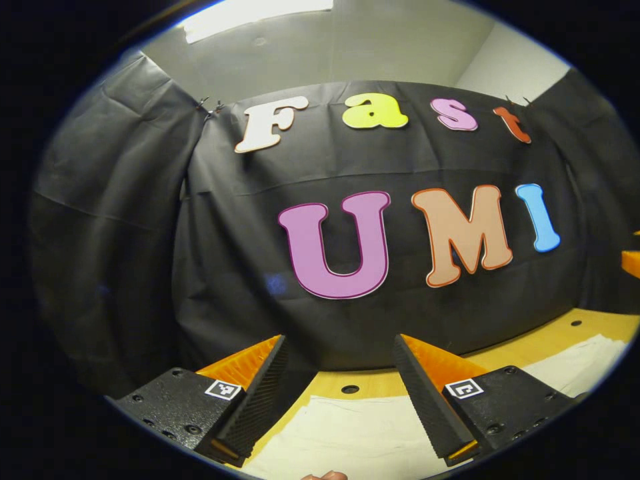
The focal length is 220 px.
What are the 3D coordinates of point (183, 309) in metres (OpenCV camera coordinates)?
(-0.466, 0.258, 0.578)

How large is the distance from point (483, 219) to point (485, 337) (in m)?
0.45

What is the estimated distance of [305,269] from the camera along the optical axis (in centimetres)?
58.3

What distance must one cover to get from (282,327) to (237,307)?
0.16 metres

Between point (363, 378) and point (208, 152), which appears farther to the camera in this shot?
point (208, 152)

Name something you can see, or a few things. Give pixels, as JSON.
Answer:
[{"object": "wooden tabletop", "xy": [539, 347]}]

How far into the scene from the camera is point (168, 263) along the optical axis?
1.897 ft

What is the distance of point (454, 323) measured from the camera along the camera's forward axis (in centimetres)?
50.0

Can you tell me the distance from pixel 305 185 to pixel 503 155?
0.78 m

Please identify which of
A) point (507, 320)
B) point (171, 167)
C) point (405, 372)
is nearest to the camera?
point (405, 372)

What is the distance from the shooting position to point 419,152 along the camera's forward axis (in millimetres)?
581

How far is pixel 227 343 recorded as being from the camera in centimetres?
58.2

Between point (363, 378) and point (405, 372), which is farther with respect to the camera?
point (363, 378)

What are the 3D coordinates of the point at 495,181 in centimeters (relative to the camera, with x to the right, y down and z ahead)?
(60.6, -24.1, 53.4)

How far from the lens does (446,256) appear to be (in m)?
0.51

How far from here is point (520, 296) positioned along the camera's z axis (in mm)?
448

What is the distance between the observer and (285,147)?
0.64 meters

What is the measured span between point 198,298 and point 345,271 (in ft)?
1.60
